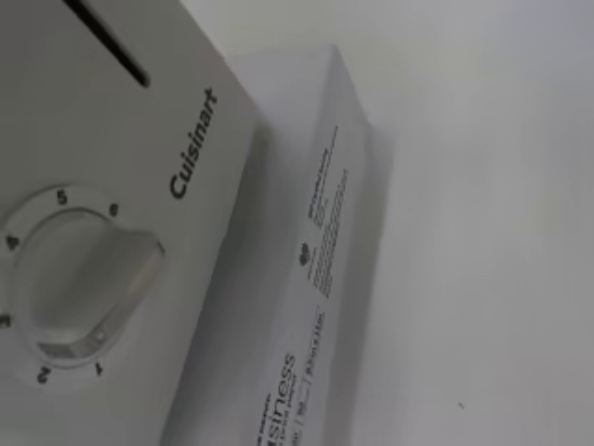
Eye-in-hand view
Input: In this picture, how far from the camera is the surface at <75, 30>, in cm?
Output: 15.0
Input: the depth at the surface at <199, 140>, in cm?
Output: 19.8
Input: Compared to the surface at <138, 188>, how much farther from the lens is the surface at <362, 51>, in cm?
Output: 16.1
